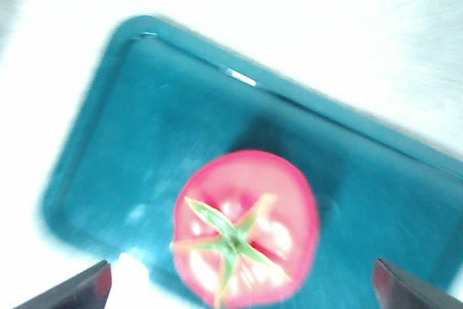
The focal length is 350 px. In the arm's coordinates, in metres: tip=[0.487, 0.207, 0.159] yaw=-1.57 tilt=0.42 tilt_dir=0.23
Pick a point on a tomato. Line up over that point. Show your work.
Tomato: at (247, 220)
Going straight down, the gripper lands at: (253, 251)
Offset right in the picture ≈ -0.003 m
Offset up in the picture ≈ 0.015 m
Picture right, in the arm's axes = (cos(yaw), sin(yaw)) = (cos(-1.57), sin(-1.57)) = (0.001, -1.000)
Picture up, in the arm's axes = (-sin(yaw), cos(yaw)) = (1.000, 0.001)
Move = offset right · picture right + offset up · picture up = -0.003 · (0.001, -1.000) + 0.015 · (1.000, 0.001) = (0.015, 0.003) m
Target = tip + move = (0.487, 0.207) + (0.015, 0.003) = (0.502, 0.210) m
Length of the move = √(0.015² + 0.003²) = 0.015 m
Already lined up (within 0.02 m)? 0.015 < 0.02, so yes
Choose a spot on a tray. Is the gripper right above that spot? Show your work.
Tray: at (174, 102)
Going straight down, the gripper lands at: (253, 251)
Offset right in the picture ≈ -0.057 m
Offset up in the picture ≈ 0.088 m
Picture right, in the arm's axes = (cos(yaw), sin(yaw)) = (cos(-1.57), sin(-1.57)) = (0.001, -1.000)
Picture up, in the arm's axes = (-sin(yaw), cos(yaw)) = (1.000, 0.001)
Move = offset right · picture right + offset up · picture up = -0.057 · (0.001, -1.000) + 0.088 · (1.000, 0.001) = (0.088, 0.057) m
Target = tip + move = (0.487, 0.207) + (0.088, 0.057) = (0.575, 0.264) m
Length of the move = √(0.088² + 0.057²) = 0.105 m
Lined up (within 0.02 m)? 0.105 ≥ 0.02, so no
